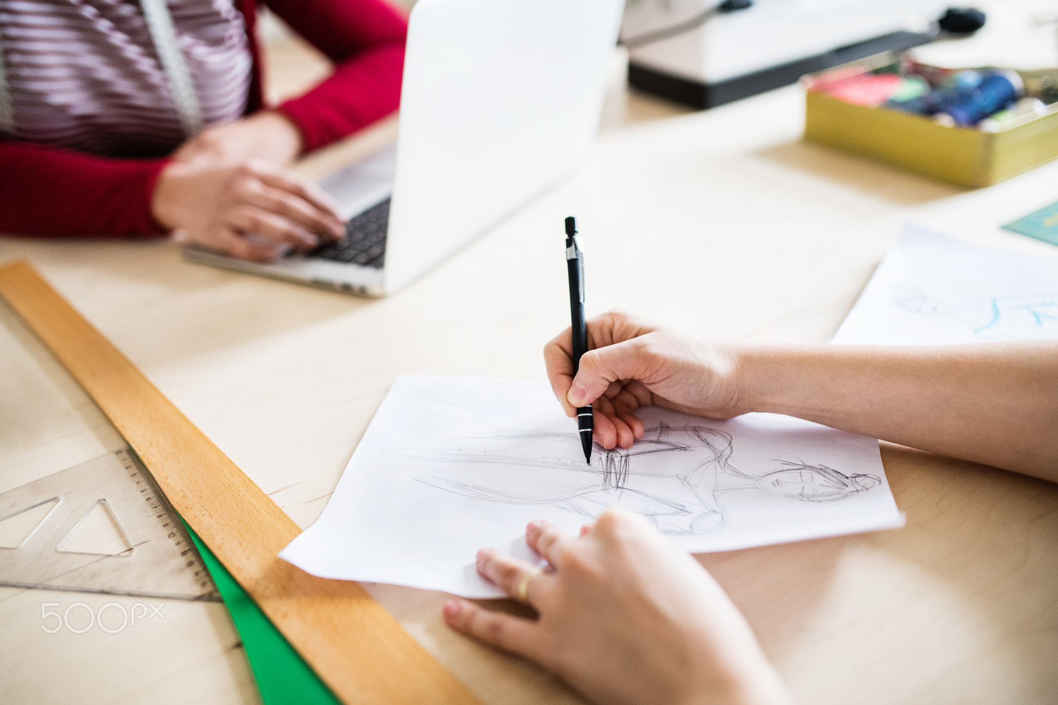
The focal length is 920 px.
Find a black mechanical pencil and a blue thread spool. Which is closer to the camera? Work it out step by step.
Black mechanical pencil: pixel (579, 324), depth ≈ 48.1 cm
Blue thread spool: pixel (939, 94), depth ≈ 70.4 cm
Compare the depths: 48.1 < 70.4
Answer: black mechanical pencil
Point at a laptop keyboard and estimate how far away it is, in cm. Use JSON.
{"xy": [361, 239], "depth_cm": 66.1}
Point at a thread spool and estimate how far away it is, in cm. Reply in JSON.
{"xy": [983, 99], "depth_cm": 68.9}
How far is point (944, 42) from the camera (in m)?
0.954
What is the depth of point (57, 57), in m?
0.745
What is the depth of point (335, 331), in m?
0.582
